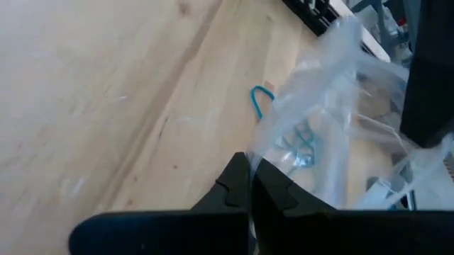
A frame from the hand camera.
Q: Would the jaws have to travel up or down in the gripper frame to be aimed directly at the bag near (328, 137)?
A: down
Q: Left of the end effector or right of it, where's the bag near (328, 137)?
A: right
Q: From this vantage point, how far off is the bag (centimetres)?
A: 32.5 cm
